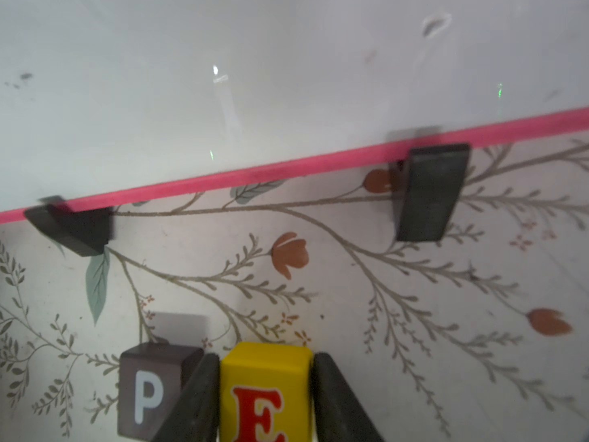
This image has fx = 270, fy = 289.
Estimate how far the spot at <300, 47> lies from the spot at <155, 54> in the physical scene. Measure in inches.
Answer:
1.4 inches
So how far away from us is the spot at <178, 292> in this picture? Measure in inches.
Answer:
4.6 inches
Need depth of the spot at <21, 440> from the camera. Measure in inches.
Answer:
5.1 inches
If I drew a straight line from the spot at <178, 292> to the spot at <274, 72>, how long would it be? Measure in inches.
Answer:
3.7 inches
how far the spot at <298, 88> from the spot at <21, 440>
Measure in inches.
Answer:
8.2 inches
Is the camera more than 4.3 inches away from the spot at <300, 47>?
Answer:
no
